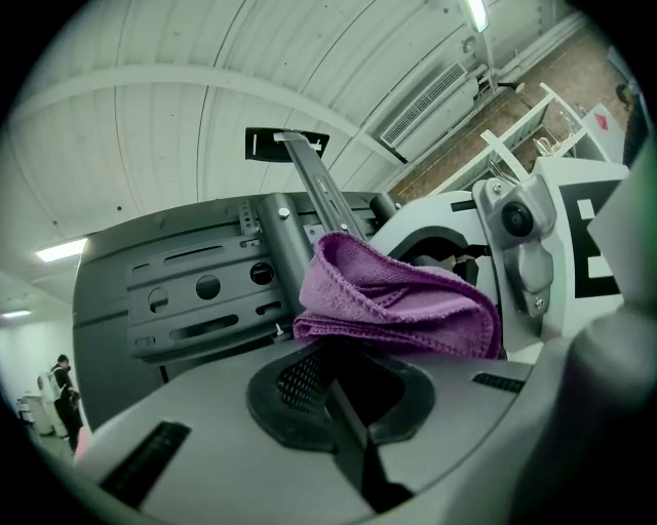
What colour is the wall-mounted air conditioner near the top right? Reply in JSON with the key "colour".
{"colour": "white"}
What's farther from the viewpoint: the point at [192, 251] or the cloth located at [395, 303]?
The point at [192, 251].
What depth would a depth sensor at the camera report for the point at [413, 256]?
About 0.099 m.
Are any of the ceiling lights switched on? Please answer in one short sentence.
Yes, there are lit lights on the ceiling.
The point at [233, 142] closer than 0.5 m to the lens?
No.
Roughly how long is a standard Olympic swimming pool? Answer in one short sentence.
An Olympic swimming pool is 50 metres long.
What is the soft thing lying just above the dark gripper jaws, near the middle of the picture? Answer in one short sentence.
It is a folded purple cloth.
